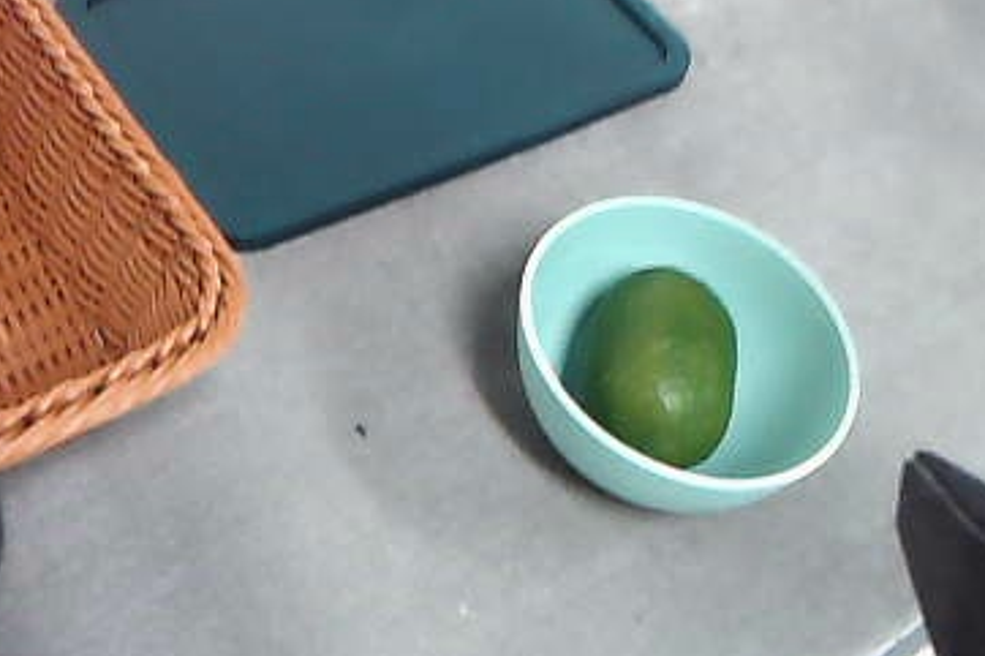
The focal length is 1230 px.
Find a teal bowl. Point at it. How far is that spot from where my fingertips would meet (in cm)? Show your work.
Where the fingertips would meet: at (465, 493), depth ≈ 12.3 cm
Teal bowl: at (795, 398), depth ≈ 44.1 cm
Ahead = object depth - fingertip depth = 44.1 - 12.3 = 31.8 cm
Right of the fingertips ≈ 12.0 cm
Down from the fingertips ≈ 4.2 cm
Distance = √(ahead² + right² + down²) = √(31.8² + 12.0² + 4.2²) = 34.2 cm
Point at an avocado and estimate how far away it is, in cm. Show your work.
Position in the image: (648, 371)
Opposite edges: (580, 327), (733, 393)
Size in pixels = √((733 - 580)² + (393 - 327)²) = 167 px
True size ≈ 5.9 cm
Depth = focal length · true size / size in pixels = 1230 · 5.9 / 167 = 43.5 cm
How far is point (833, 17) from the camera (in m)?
0.650
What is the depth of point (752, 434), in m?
0.443
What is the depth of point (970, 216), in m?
0.569
